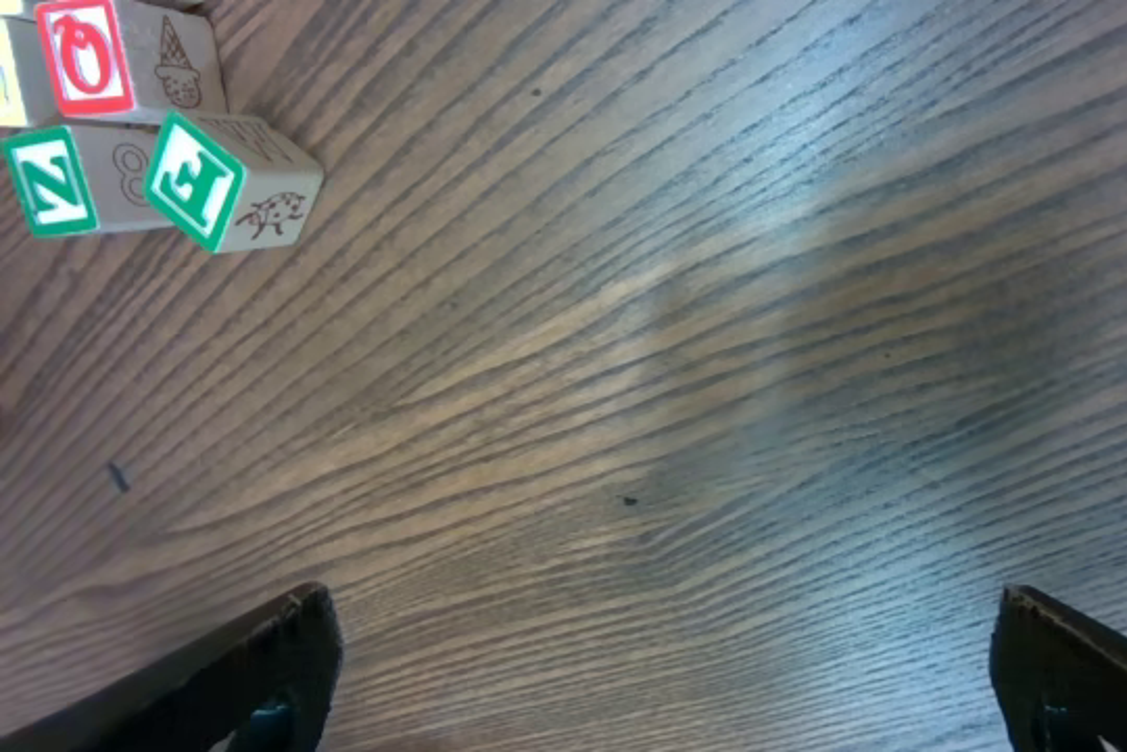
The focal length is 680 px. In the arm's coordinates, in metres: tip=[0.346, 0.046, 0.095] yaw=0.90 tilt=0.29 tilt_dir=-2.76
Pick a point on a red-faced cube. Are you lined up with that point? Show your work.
Red-faced cube: pixel (132, 51)
Where the gripper would land: (757, 396)
Error right in the picture ≈ -0.172 m
Error up in the picture ≈ 0.093 m
Picture right, in the arm's axes = (cos(yaw), sin(yaw)) = (cos(0.90), sin(0.90)) = (0.622, 0.783)
Picture up, in the arm's axes = (-sin(yaw), cos(yaw)) = (-0.783, 0.622)
Move = error right * picture right + error up * picture up = -0.172 * (0.622, 0.783) + 0.093 * (-0.783, 0.622) = (-0.180, -0.077) m
New position = tip + move = (0.346, 0.046) + (-0.180, -0.077) = (0.166, -0.031) m
Length of the move = sqrt((-0.180)^2 + (-0.077)^2) = 0.196 m
Lined up (within 0.02 m)? 0.196 >= 0.02, so no
